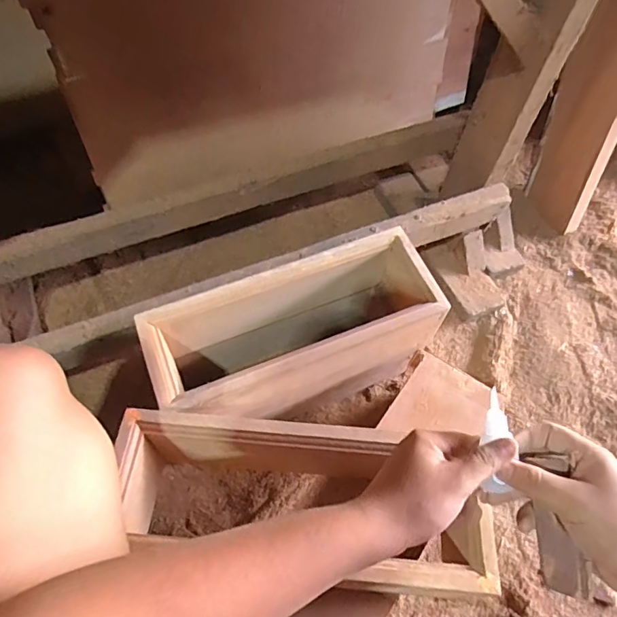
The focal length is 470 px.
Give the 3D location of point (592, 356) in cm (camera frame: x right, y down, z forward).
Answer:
(51.6, 8.7, 86.2)

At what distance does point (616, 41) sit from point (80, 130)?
32.25 inches

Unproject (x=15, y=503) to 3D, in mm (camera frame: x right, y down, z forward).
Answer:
(-195, 129, 315)

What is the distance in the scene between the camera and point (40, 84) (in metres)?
0.954

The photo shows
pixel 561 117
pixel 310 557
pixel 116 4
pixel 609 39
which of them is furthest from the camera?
pixel 561 117

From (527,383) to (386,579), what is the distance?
0.527 meters

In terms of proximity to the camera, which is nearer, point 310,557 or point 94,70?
point 310,557

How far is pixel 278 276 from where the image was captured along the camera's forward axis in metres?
0.646

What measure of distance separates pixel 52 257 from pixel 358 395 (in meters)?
0.533

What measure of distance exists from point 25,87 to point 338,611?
1050 mm

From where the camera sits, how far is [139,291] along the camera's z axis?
2.947 ft

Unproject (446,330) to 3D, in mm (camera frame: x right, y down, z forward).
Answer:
(259, 42, 891)

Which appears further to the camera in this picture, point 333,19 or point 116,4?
point 333,19

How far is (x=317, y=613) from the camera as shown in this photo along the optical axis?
0.536 metres

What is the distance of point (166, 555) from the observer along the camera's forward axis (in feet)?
0.985

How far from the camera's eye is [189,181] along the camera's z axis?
83.5cm

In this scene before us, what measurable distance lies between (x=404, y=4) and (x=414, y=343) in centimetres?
57.6

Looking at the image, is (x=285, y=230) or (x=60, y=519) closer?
(x=60, y=519)

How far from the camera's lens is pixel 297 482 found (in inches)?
29.10

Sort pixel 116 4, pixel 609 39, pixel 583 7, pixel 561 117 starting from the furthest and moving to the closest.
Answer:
1. pixel 561 117
2. pixel 609 39
3. pixel 116 4
4. pixel 583 7

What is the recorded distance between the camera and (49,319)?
84.8 cm

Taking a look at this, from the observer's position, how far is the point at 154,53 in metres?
0.717

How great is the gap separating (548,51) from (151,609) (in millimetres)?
688
